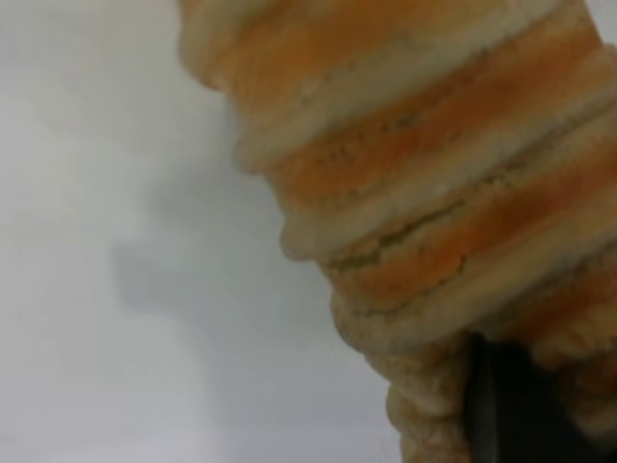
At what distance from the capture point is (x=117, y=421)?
0.18 metres

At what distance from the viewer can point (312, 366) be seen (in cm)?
17.6

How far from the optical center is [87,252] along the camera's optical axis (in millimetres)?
158

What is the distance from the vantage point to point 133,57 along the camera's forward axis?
5.34 inches

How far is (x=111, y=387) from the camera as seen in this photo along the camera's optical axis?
0.580 feet

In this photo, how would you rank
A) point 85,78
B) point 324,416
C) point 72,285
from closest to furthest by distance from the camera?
point 85,78 < point 72,285 < point 324,416

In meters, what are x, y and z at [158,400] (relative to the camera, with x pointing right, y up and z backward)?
(-0.047, -0.049, -0.180)

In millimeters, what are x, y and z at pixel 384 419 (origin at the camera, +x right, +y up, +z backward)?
(22, -57, -186)

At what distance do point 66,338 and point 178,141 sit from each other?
6.8 centimetres

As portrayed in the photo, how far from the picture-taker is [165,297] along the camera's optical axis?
16.5cm

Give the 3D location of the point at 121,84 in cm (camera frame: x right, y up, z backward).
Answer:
(-4.5, 3.6, -13.8)

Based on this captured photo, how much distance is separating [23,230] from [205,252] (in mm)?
46

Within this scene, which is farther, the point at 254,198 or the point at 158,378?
the point at 158,378

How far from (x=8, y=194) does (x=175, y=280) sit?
4.7 centimetres

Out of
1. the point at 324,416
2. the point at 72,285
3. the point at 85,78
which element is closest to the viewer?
the point at 85,78

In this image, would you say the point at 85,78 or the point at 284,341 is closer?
the point at 85,78

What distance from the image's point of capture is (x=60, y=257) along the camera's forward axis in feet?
0.52

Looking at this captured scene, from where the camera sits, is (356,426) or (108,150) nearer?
(108,150)

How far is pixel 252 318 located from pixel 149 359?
0.108 feet

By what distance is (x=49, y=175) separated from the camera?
148mm

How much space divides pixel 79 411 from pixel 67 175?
0.08 m

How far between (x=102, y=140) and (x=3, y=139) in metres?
0.02

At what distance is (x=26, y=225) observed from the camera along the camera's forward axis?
0.503 feet
